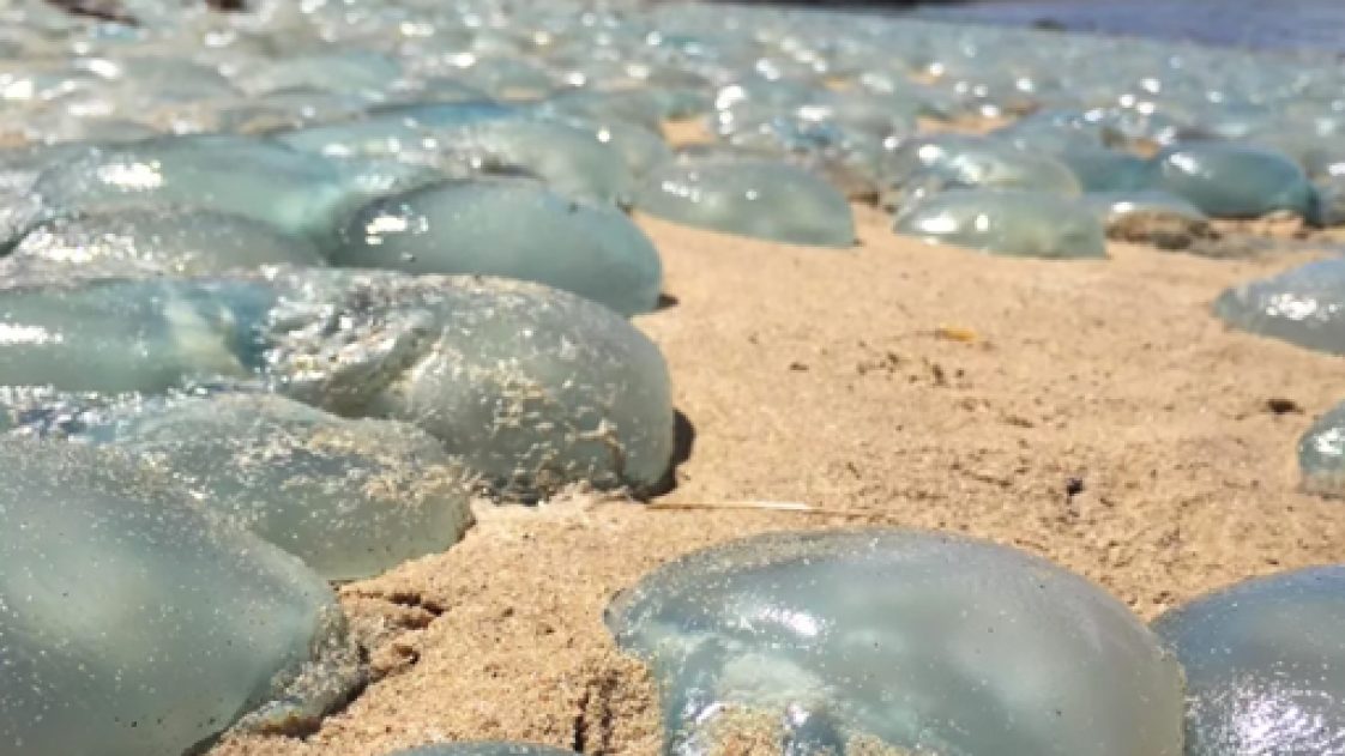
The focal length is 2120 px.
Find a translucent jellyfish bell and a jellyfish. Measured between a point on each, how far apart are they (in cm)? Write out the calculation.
Translucent jellyfish bell: at (483, 372), depth ≈ 84.9 cm
Jellyfish: at (289, 472), depth ≈ 76.2 cm
Offset across the image ≈ 7.2 cm
Depth offset = 84.9 − 76.2 = 8.7 cm
Total distance = √(offset across the image² + depth offset²) = √(7.2² + 8.7²) = 11.3 cm
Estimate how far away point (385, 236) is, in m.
1.01
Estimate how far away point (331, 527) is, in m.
0.76
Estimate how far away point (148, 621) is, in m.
0.66
